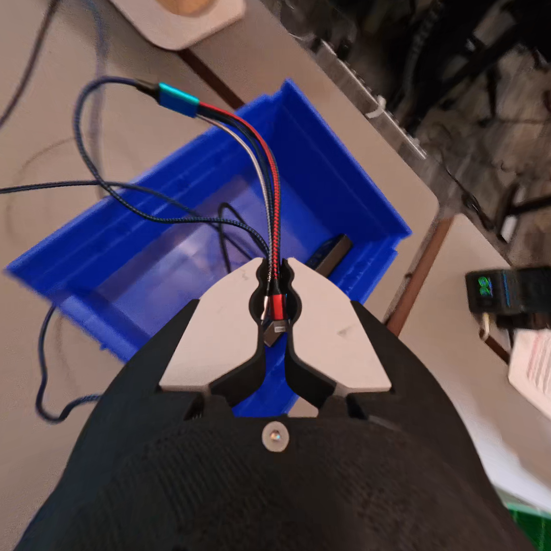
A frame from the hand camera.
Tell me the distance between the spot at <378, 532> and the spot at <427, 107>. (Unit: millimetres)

2010 millimetres.

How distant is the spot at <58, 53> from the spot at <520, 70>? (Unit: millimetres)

3342 millimetres.

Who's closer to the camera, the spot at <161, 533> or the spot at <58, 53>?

The spot at <161, 533>.

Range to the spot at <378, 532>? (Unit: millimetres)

38 millimetres.

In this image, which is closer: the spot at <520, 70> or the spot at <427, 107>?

The spot at <427, 107>.

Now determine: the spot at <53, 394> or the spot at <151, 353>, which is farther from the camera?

The spot at <53, 394>.

